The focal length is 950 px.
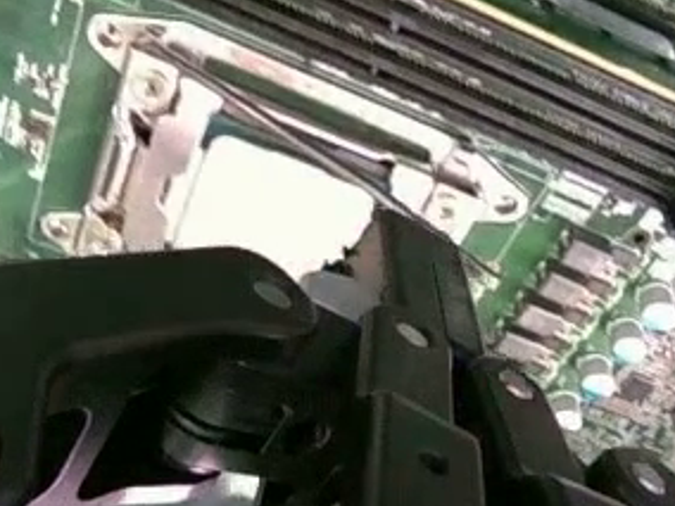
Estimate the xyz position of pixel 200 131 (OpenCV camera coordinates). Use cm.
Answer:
(-3.0, -2.6, 20.8)

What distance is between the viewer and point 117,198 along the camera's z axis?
0.732 feet

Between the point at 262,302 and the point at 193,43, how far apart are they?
0.10 m

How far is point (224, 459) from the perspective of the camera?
4.38 inches

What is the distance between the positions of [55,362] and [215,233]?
0.14m

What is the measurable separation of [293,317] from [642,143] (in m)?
0.12

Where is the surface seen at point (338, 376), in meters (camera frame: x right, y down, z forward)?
(0.000, 0.016, 0.117)

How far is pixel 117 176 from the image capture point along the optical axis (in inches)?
8.58

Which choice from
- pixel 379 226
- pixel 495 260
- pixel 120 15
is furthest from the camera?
pixel 495 260

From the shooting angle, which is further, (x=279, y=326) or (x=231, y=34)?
(x=231, y=34)

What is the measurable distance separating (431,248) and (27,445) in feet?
0.30

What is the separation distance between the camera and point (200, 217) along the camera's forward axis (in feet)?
0.73

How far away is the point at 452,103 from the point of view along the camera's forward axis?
0.660 ft

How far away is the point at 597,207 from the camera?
21.6 cm

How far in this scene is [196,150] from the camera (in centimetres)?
21.2

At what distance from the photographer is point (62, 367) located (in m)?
0.09

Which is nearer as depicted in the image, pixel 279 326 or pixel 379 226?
pixel 279 326

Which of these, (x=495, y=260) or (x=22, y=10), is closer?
(x=22, y=10)

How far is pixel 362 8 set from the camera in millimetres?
190

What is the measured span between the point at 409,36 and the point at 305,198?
44 mm

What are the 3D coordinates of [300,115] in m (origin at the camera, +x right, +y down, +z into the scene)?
(-0.008, -0.030, 0.207)

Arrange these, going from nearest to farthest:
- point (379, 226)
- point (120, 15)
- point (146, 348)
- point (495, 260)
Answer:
point (146, 348) → point (379, 226) → point (120, 15) → point (495, 260)

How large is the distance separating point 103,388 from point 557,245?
149mm
